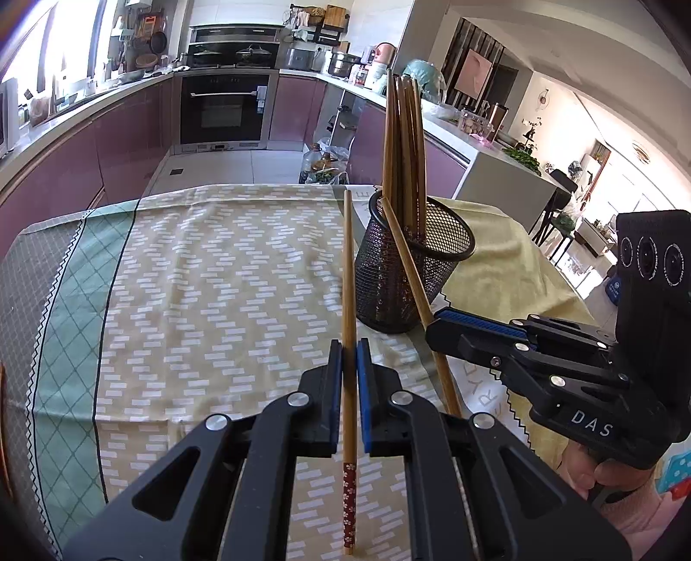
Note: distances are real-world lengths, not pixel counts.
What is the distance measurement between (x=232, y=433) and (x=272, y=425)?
0.014 metres

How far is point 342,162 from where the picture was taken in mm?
1539

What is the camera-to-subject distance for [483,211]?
0.497m

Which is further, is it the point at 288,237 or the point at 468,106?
the point at 468,106

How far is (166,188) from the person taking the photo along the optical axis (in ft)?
4.884

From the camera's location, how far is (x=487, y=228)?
17.37 inches

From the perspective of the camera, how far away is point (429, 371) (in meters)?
0.214

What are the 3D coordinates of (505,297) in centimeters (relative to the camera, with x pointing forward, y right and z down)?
(31.3, 21.3, 2.5)

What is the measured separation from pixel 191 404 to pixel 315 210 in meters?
0.267

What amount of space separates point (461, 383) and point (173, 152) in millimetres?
2622

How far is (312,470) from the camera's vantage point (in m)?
0.139

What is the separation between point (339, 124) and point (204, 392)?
182.3 cm

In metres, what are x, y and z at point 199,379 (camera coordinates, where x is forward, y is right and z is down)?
(0.160, -0.106, 0.072)

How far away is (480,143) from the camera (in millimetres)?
778

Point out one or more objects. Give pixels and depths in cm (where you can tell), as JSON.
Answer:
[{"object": "oven", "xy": [225, 108], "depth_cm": 174.2}, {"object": "black mesh holder", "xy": [386, 277]}]

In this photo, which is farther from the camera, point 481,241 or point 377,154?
point 377,154

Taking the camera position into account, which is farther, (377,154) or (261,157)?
(261,157)

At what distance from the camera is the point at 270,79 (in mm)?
1685
